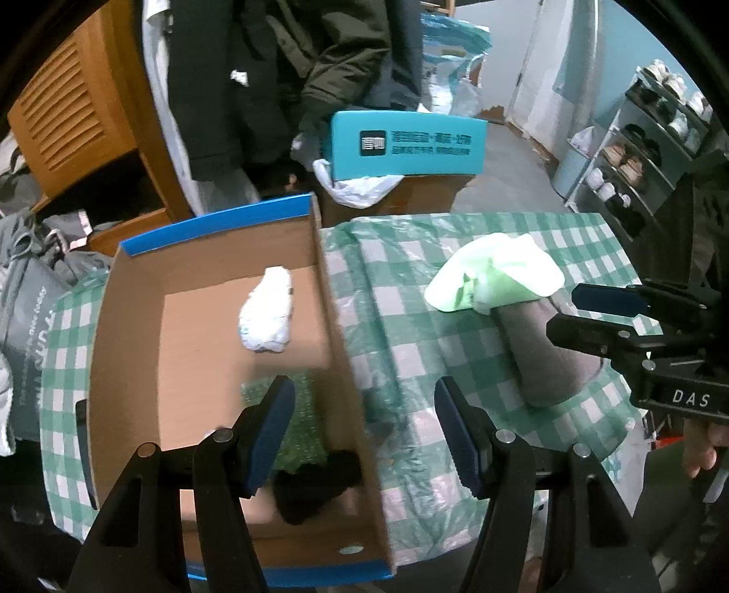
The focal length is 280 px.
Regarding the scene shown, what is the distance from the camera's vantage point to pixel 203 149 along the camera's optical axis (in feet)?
1.320

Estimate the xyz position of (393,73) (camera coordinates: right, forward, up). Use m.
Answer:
(0.060, 0.403, 0.459)

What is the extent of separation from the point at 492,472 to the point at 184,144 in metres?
0.634

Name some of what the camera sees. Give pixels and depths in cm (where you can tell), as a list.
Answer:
- checked table (410, 319): 30.3 cm
- pale green cloth (497, 271): 30.5 cm
- open cardboard box (136, 319): 23.6 cm
- wooden cabinet (78, 123)
- shoe rack (638, 150)
- teal box (405, 144): 47.0 cm

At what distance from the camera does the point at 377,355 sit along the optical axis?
280 mm

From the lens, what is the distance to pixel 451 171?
1.756 ft

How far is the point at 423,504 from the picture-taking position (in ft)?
0.685

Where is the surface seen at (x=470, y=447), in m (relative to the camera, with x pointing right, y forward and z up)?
(0.032, 0.071, -0.042)

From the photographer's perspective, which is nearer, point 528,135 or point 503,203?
point 503,203

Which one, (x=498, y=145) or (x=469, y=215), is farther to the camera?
(x=498, y=145)

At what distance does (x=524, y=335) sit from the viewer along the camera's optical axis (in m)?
0.282

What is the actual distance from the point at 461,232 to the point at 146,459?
40.8cm

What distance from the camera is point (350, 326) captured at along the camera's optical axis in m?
0.297

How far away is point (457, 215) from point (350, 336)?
0.240 m

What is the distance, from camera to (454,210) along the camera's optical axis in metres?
0.948

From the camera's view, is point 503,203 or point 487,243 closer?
point 487,243

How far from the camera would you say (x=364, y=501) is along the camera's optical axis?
21.8 cm

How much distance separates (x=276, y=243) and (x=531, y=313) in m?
0.300
